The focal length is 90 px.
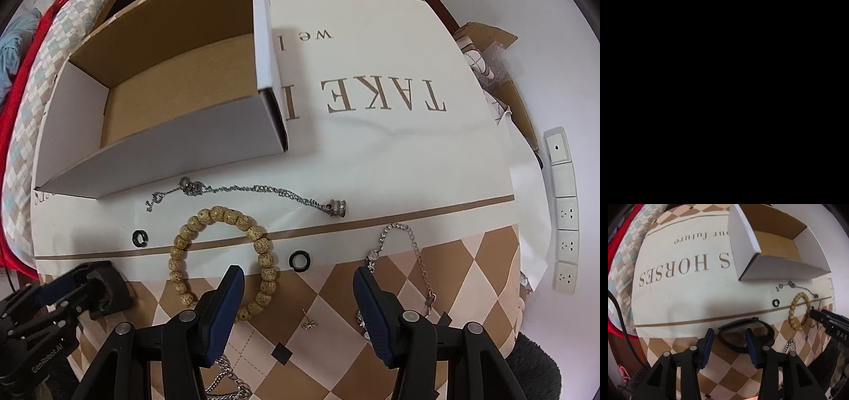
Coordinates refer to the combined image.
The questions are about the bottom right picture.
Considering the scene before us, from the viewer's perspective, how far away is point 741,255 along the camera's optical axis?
9.5 centimetres

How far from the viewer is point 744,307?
0.432ft

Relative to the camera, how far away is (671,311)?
0.119 meters

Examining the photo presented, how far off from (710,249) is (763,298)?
4.60 inches

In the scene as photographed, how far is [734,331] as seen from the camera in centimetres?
12.9

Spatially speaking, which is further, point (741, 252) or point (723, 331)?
point (723, 331)

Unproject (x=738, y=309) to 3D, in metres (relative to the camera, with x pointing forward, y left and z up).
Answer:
(0.131, -0.013, -0.005)

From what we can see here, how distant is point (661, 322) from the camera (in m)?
0.116

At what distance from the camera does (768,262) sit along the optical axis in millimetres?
76

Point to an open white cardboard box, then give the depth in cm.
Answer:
[778, 268], 9.2 cm

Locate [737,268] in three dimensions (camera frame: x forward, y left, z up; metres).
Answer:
(0.120, -0.012, 0.053)

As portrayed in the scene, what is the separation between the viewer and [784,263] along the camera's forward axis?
0.247 ft

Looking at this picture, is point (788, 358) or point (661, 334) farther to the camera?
point (661, 334)

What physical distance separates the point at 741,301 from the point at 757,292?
30mm

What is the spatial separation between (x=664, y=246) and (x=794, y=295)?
27.3 centimetres

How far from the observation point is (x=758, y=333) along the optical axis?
134mm

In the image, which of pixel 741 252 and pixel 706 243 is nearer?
pixel 741 252

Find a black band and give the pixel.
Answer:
(767, 332)

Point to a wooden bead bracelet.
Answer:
(799,312)

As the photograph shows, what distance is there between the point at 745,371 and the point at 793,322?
125 mm
